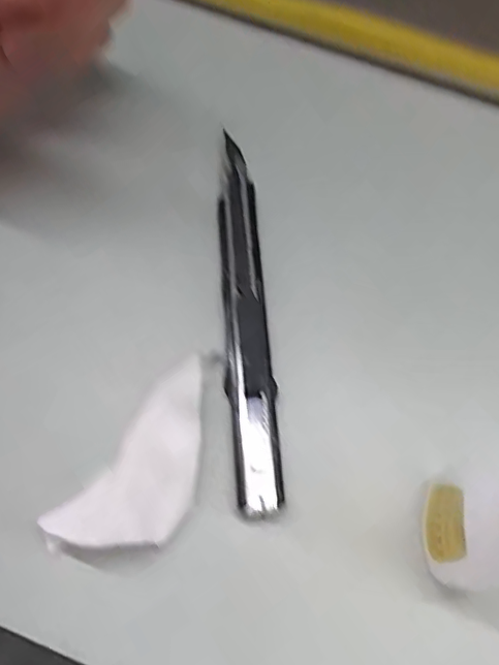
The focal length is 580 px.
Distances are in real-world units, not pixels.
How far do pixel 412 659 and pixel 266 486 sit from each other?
67mm

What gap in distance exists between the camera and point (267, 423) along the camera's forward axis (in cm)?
19.0

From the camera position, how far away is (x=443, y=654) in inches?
6.84

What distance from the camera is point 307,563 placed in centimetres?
18.2

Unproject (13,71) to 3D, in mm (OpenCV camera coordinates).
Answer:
(-88, -97, 215)

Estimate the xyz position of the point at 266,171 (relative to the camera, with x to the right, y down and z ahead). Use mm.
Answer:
(6, -63, 229)

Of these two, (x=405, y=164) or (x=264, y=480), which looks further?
(x=405, y=164)

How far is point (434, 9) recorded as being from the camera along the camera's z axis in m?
0.594

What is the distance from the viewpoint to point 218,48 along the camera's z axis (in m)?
0.232

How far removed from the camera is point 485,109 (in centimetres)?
24.4

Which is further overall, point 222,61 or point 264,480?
point 222,61

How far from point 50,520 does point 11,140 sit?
14.8 centimetres

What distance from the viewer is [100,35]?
0.728ft

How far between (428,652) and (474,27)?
63.5cm

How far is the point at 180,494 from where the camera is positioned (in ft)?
0.587

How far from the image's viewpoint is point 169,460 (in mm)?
179

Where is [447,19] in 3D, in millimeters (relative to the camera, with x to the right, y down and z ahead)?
(205, -324, 602)

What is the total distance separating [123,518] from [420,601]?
9.5 cm

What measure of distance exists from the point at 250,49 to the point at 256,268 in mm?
96

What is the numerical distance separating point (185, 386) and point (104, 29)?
0.467 feet

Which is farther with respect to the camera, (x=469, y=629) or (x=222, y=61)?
(x=222, y=61)
